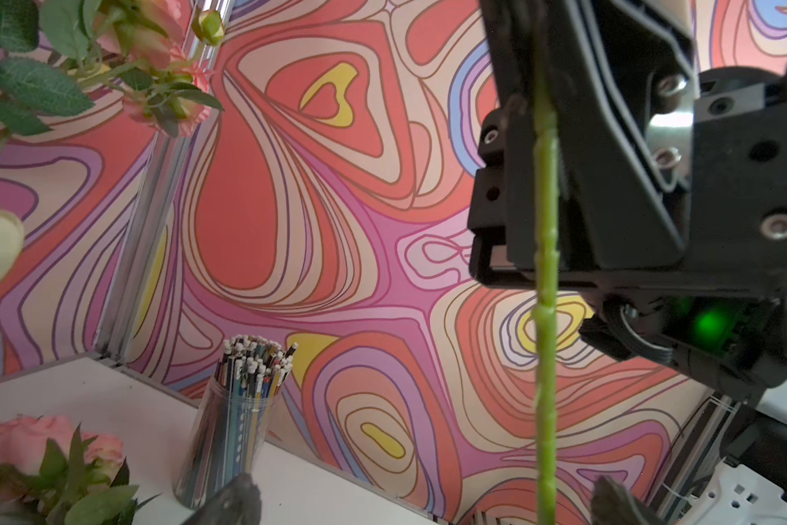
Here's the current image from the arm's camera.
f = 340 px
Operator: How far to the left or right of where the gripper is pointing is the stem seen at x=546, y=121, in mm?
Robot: 29 right
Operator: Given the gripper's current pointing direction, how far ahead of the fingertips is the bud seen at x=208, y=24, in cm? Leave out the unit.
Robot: 34.7
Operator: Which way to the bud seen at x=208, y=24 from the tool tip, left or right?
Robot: left
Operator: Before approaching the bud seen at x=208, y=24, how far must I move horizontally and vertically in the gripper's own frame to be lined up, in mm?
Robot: 205 left; 163 up
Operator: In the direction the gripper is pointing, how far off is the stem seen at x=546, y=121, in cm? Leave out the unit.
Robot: 2.5
